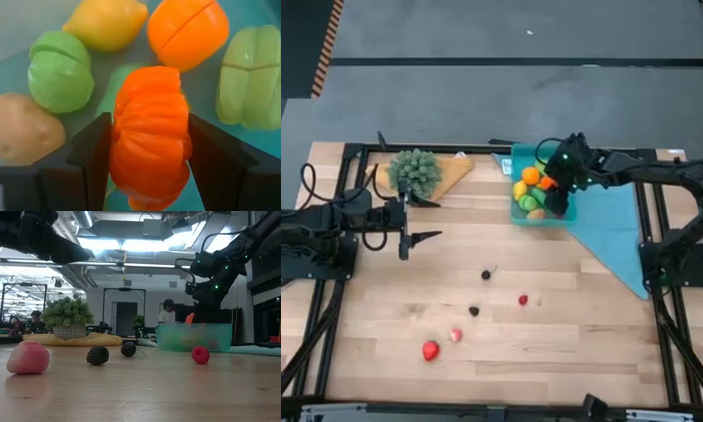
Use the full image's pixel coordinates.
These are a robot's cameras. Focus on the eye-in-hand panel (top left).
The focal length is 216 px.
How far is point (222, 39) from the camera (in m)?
0.139
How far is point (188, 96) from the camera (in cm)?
17.1
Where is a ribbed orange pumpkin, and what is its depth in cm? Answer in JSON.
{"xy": [149, 134], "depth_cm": 8.6}
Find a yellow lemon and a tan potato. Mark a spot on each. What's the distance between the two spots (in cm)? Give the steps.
Yellow lemon: pixel (105, 19), depth: about 14.6 cm
Tan potato: pixel (17, 127), depth: about 13.1 cm
Difference in the image plane: about 8.8 cm
Depth difference = 14.6 - 13.1 = 1.5 cm
Straight-line distance = sqrt(difference in the image plane^2 + depth difference^2) = sqrt(8.8^2 + 1.5^2) = 8.9 cm
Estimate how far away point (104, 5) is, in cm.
14.5
